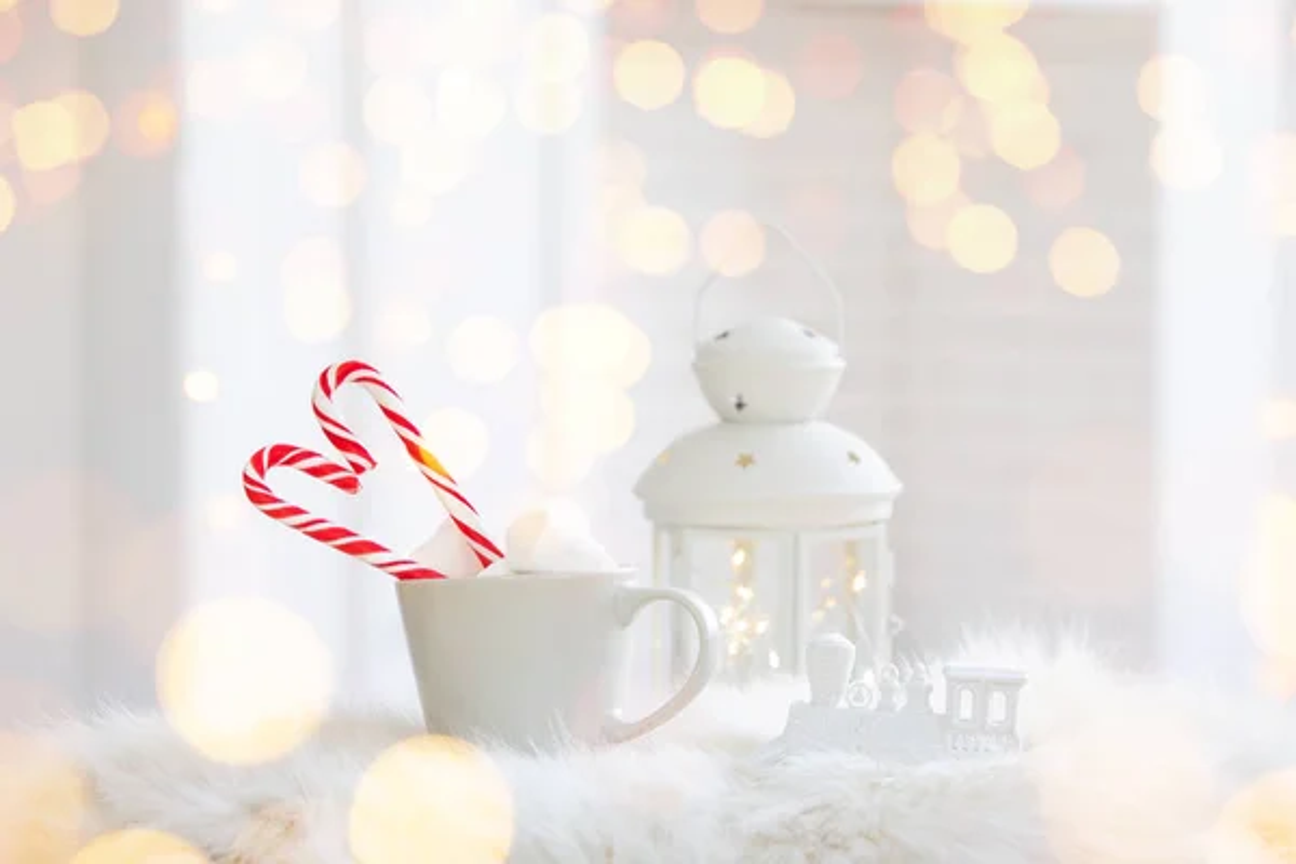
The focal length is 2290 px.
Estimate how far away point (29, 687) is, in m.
1.078
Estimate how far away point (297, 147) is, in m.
1.261
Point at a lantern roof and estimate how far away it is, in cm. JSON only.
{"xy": [770, 478], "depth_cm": 110.4}
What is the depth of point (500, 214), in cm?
152.3
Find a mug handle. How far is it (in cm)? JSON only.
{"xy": [700, 666], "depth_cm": 92.2}
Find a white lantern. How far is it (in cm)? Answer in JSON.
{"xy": [774, 502], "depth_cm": 110.3}
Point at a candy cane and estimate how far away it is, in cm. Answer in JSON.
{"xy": [409, 441], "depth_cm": 97.0}
